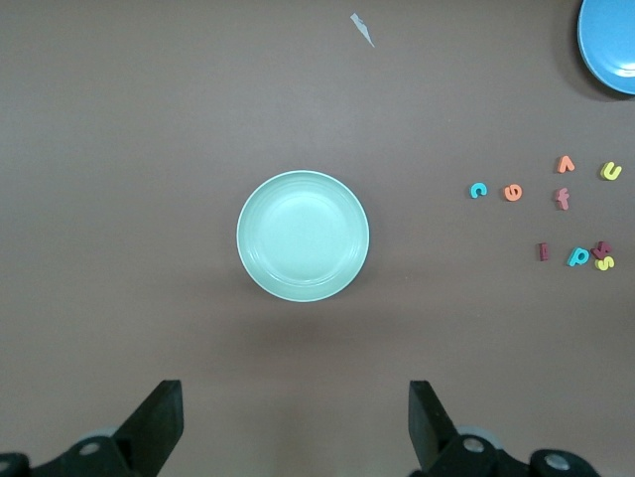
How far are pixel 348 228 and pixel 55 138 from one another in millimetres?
460

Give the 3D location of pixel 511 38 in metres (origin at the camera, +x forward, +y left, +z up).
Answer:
(0.559, -0.280, 0.300)

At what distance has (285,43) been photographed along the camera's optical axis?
555mm

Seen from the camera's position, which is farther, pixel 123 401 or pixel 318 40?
pixel 123 401

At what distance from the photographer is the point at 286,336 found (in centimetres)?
62.1

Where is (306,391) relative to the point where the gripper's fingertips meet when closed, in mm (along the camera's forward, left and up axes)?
(471, 14, -183)

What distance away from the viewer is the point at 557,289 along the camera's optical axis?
0.616 meters

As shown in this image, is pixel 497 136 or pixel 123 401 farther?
pixel 123 401

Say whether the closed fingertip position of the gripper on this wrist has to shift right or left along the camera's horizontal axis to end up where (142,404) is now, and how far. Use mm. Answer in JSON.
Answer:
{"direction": "left", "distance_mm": 50}

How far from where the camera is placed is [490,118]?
0.575 metres

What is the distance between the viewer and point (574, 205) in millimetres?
597

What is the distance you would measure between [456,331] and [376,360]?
0.456 ft

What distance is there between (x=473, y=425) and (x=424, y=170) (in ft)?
1.435

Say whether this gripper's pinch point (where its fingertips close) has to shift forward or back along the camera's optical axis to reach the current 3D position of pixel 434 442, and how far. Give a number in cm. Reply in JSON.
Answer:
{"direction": "back", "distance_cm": 4.8}

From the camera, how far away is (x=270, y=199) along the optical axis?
57.9 centimetres

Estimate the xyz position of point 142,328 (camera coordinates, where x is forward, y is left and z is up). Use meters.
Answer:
(0.615, 0.287, -0.137)

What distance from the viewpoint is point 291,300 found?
58.7 centimetres

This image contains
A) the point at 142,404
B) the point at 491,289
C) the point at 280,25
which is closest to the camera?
the point at 142,404

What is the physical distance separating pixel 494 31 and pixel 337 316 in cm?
48.7

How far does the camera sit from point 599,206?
23.54 inches

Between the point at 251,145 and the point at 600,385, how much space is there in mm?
695

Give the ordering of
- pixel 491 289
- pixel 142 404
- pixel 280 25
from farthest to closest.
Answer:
pixel 491 289, pixel 280 25, pixel 142 404

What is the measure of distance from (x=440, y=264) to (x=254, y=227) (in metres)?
0.296

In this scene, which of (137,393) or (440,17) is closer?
(440,17)

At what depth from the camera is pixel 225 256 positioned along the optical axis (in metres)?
0.600

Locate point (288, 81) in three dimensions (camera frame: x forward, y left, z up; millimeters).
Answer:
(563, 48, 236)

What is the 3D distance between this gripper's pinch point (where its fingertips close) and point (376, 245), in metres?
0.452
